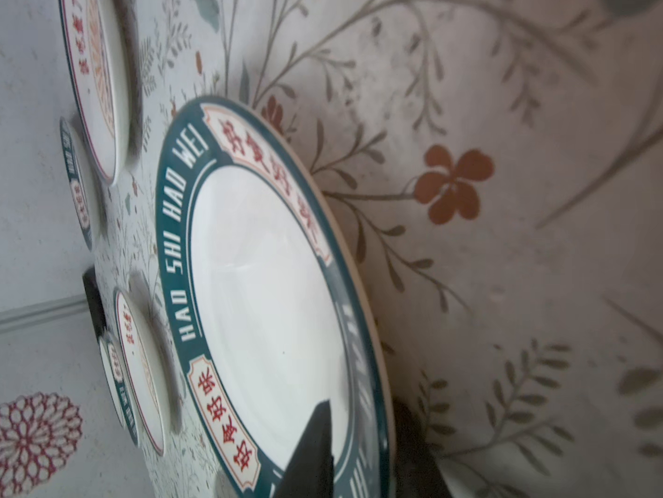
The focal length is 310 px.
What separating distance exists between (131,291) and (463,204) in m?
0.457

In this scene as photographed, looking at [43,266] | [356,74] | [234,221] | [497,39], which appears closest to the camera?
[497,39]

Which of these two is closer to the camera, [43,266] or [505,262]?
[505,262]

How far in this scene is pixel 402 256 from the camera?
0.083 m

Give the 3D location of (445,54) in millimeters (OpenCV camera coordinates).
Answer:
(25, -39, 64)

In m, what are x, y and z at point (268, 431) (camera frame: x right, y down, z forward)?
(-0.029, 0.081, 0.155)

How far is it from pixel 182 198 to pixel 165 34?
0.095 metres

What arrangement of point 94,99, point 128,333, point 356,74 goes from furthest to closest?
point 128,333, point 94,99, point 356,74

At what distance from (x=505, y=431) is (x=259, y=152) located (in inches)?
3.78

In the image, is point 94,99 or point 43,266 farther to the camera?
point 43,266

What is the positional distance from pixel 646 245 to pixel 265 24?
0.122 metres

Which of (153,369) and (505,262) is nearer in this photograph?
(505,262)

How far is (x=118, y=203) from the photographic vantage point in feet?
1.256

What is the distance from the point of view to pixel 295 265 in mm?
109

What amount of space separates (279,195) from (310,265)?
0.078ft

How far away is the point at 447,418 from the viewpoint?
0.081 metres

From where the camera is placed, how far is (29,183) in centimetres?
56.2

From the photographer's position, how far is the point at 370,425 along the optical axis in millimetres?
82

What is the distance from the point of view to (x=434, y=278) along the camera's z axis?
0.076 meters

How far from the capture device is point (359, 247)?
9.5 centimetres

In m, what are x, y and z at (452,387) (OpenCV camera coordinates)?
(0.032, 0.033, 0.078)

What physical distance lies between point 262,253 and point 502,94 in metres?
0.094

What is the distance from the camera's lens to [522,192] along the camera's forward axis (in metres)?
0.057
